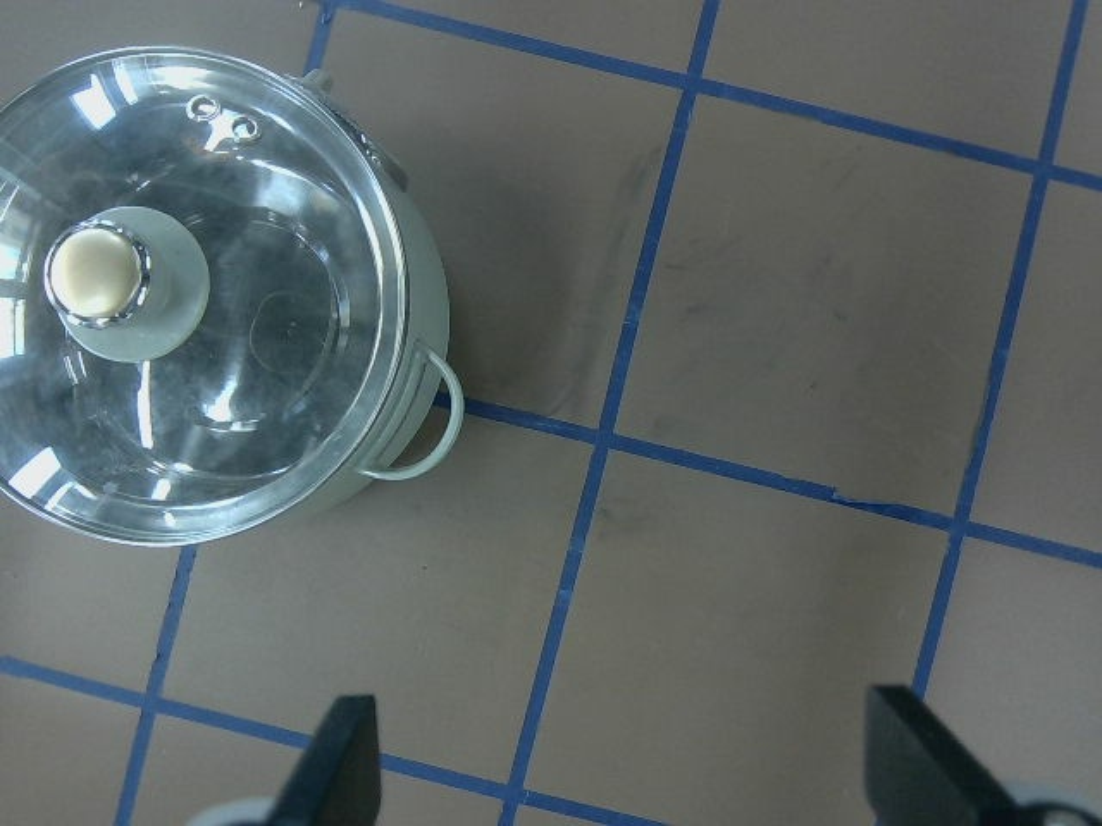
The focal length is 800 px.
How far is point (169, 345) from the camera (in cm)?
35.7
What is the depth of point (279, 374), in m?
0.428
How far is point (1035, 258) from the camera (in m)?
0.518
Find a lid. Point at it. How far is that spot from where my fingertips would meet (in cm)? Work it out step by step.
Where the fingertips would meet: at (615, 706), depth ≈ 16.0 cm
Lid: at (204, 267), depth ≈ 36.1 cm
Forward = object depth − fingertip depth = 36.1 − 16.0 = 20.1 cm
Right of the fingertips ≈ -17.3 cm
Down from the fingertips ≈ -12.4 cm
Straight-line distance = √(forward² + right² + down²) = √(20.1² + (-17.3)² + (-12.4)²) = 29.3 cm
